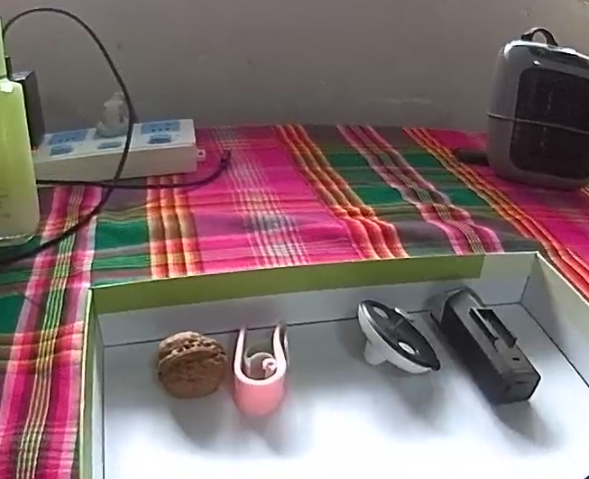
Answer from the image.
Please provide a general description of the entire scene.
A shallow, open box holding several small objects rests on a surface covered with a brightly coloured plaid cloth. Behind it are a power strip, a black cable and a grey and black appliance, with a plain wall in the background.
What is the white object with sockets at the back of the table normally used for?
It is normally used to supply electricity to several devices from one wall outlet.
What's the distance from my viewpoint to point 405,381?
0.247 metres
Between the pink clip at 262,371 and the walnut at 191,363, how far is it?
0.033 metres
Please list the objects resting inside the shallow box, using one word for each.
Walnut, clip, disc, device
Quick one: the walnut at 191,363 or the power strip at 140,155, which is farther out from the camera?
the power strip
